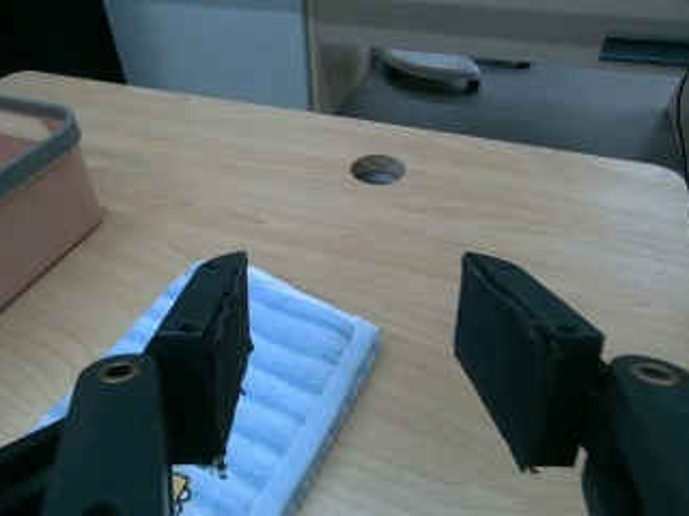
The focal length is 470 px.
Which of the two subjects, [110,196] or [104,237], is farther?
[110,196]

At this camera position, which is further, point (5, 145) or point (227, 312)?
point (5, 145)

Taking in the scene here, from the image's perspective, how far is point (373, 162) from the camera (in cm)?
43.4

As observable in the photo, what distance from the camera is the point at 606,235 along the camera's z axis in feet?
1.170

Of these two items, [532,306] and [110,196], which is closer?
[532,306]

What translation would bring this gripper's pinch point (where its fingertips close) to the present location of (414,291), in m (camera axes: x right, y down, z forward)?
(0.045, 0.016, 0.205)

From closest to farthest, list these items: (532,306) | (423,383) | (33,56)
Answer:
(532,306) < (423,383) < (33,56)

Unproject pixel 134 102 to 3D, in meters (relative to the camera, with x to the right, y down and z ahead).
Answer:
(-0.250, -0.186, 0.539)

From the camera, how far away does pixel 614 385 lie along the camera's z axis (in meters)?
0.066

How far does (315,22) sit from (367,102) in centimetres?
45.1

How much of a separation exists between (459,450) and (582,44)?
1.264m

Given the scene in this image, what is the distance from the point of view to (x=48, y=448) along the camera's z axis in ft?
0.194

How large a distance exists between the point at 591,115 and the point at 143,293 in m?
1.751

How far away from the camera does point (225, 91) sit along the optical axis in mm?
1551

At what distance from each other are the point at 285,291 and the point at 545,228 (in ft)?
0.682

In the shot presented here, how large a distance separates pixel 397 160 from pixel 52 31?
4.282 ft

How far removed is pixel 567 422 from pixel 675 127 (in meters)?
1.868

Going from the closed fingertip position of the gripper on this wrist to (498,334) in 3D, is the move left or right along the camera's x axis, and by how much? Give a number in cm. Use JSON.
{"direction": "right", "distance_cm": 2.6}

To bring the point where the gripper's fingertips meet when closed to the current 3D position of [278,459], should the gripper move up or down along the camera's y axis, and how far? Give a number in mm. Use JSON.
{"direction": "down", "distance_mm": 88}

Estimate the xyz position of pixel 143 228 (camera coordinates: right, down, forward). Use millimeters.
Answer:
(-163, -23, 368)

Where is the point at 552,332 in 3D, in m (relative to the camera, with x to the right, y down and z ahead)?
(0.030, 0.011, 0.070)

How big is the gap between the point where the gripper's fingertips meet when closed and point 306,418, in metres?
0.141

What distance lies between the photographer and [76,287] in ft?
1.054

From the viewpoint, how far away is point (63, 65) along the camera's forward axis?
1.322 m

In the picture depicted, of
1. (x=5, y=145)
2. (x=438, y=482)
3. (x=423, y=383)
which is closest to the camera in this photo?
(x=438, y=482)

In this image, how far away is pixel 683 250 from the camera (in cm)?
34.5

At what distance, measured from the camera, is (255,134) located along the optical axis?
47.6 cm
